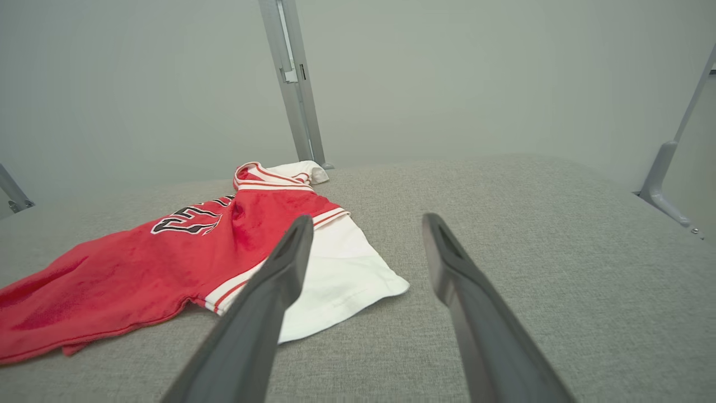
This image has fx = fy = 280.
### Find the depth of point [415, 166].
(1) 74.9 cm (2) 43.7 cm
2

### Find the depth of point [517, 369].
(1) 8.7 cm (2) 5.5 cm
2

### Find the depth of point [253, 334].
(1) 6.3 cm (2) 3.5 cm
1

